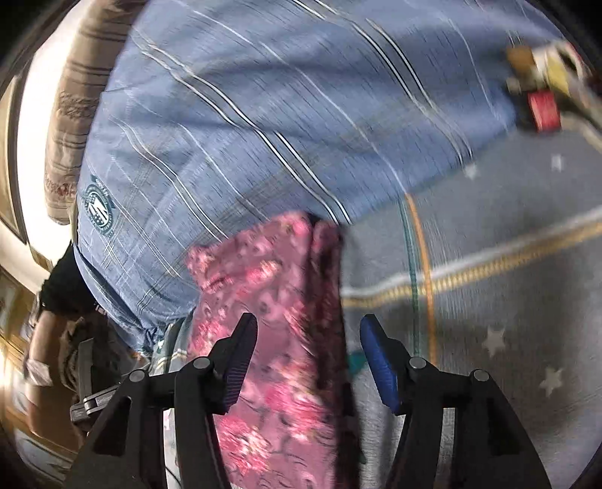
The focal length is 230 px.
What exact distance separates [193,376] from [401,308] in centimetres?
12.7

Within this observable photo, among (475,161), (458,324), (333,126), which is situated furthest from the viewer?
(333,126)

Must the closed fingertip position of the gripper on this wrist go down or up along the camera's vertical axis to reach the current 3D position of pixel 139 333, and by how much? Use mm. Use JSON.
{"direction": "down", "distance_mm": 202}

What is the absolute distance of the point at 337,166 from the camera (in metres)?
0.219

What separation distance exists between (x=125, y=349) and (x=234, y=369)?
31.98 inches

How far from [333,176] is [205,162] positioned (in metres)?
0.157

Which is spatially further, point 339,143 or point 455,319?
point 339,143

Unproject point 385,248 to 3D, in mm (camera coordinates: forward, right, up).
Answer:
(182, 67, 7)

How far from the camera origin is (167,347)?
1.426 feet

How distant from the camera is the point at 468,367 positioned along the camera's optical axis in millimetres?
87

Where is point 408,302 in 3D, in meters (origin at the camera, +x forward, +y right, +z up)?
(0.138, 0.069, -0.029)

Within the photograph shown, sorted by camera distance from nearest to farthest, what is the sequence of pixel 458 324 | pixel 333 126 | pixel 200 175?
pixel 458 324 < pixel 333 126 < pixel 200 175

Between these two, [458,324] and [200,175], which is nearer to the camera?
[458,324]

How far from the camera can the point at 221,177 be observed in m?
0.259

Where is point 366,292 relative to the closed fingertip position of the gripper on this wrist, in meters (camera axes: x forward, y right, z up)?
(0.040, 0.047, 0.010)

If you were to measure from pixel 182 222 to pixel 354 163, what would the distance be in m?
0.264

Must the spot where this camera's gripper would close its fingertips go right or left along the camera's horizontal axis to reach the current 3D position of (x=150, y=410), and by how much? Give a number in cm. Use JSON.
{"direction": "left", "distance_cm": 5.2}

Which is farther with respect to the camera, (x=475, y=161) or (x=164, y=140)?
(x=164, y=140)

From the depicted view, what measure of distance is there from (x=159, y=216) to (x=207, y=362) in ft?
1.128

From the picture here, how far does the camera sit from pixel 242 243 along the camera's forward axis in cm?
27.8

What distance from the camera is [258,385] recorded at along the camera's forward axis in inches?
6.49

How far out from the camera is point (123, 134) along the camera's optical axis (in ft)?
0.813

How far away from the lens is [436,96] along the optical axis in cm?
15.1

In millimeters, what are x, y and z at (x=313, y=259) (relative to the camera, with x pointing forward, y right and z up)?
(206, 9, -2)

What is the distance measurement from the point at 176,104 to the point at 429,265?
1.036ft

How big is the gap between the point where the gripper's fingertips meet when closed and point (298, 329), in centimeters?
3.9

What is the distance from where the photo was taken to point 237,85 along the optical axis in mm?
183
